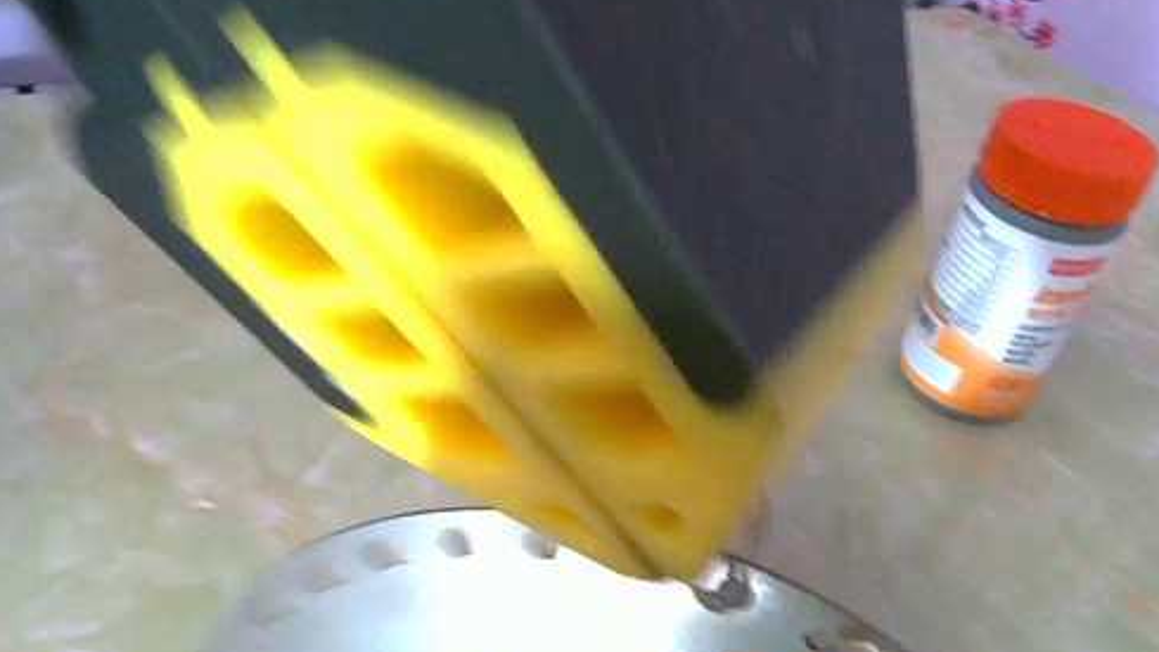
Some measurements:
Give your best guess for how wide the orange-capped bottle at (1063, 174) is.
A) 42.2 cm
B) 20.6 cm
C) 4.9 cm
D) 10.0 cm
C

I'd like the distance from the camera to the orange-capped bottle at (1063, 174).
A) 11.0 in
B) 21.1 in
A

